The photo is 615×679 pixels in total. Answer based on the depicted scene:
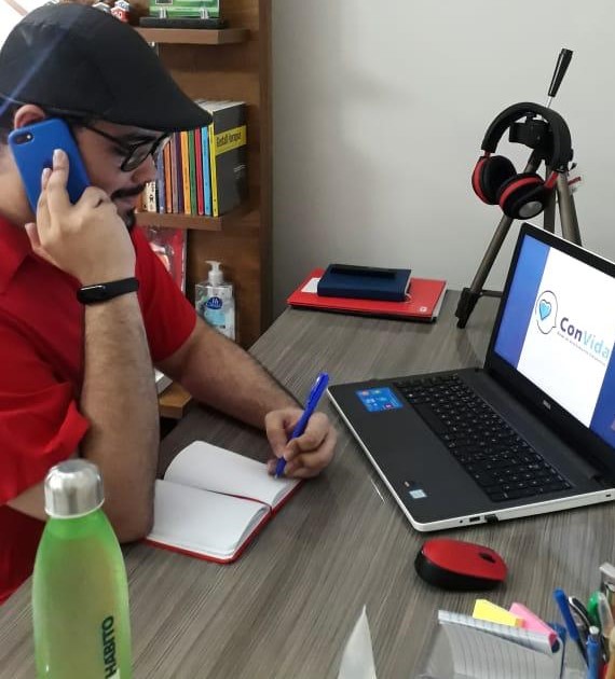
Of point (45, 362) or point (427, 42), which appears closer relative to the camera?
point (45, 362)

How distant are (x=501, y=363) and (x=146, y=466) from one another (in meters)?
0.64

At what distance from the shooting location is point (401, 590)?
0.88 m

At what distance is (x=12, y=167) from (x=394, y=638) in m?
0.75

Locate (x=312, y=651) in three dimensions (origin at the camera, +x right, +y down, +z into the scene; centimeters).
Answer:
(0, 31, 79)

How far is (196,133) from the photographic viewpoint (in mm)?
1778

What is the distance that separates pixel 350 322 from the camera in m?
1.65

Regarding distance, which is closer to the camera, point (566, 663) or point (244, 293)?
point (566, 663)

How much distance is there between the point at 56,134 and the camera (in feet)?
3.38

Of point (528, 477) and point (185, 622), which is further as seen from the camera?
point (528, 477)

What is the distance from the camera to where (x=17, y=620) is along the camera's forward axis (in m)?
0.82

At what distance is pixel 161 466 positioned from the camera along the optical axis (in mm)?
1123

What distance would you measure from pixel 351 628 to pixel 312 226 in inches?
53.7

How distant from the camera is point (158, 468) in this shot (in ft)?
3.62

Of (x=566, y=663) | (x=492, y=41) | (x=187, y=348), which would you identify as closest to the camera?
(x=566, y=663)

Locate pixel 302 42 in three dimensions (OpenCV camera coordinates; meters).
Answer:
(-0.01, -0.69, 1.89)

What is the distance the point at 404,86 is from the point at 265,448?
3.41 feet

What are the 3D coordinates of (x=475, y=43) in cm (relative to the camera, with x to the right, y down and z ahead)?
(37, -65, 179)

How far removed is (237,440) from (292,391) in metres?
0.18

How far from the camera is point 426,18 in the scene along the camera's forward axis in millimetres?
1799

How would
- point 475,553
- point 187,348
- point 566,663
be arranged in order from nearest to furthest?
point 566,663 → point 475,553 → point 187,348

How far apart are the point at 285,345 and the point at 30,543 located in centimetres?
62

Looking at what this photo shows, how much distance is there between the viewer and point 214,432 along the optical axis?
4.04 ft
